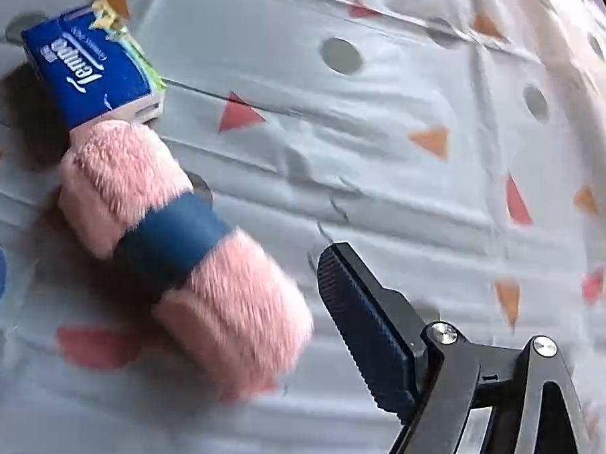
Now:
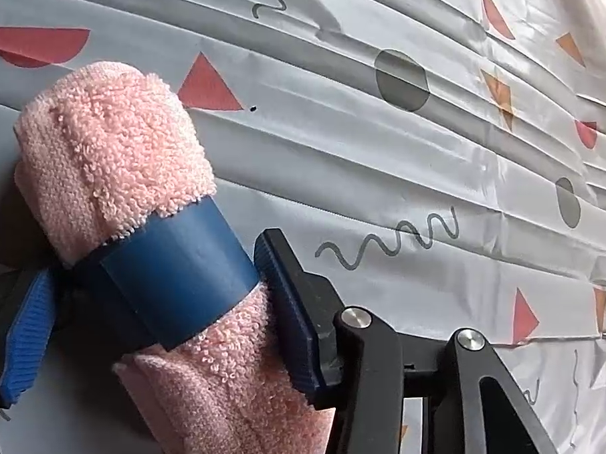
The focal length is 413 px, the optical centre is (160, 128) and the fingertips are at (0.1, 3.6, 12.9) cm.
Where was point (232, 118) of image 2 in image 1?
[270, 400]
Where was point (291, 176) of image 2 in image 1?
[314, 436]
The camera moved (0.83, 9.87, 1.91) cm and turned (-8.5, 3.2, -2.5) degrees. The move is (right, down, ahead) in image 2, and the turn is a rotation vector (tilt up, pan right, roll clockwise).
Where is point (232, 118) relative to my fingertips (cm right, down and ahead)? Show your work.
In image 1: (270, 400)
Lens distortion: too large to triangulate
Estimated depth ~ 14.4 cm
Right of the camera = (x - centre x) * depth / focal length = (232 - 160) * 14.4 / 413 = 2.5 cm
Down from the camera = (y - centre y) * depth / focal length = (118 - 128) * 14.4 / 413 = -0.3 cm
Offset = (right, down, depth) - fingertips = (2.5, -0.3, 14.4) - (0.1, 3.6, 12.9) = (2.4, -3.9, 1.5) cm
If I closed now, would that point be between the fingertips? no
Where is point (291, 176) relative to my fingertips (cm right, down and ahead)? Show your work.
In image 1: (314, 436)
Lens distortion: too large to triangulate
Estimated depth ~ 13.7 cm
Right of the camera ~ 4.5 cm
Down from the camera ~ 1.7 cm
Offset = (right, down, depth) - fingertips = (4.5, 1.7, 13.7) - (0.1, 3.6, 12.9) = (4.4, -1.9, 0.8) cm
If I closed now, would that point be between the fingertips? maybe
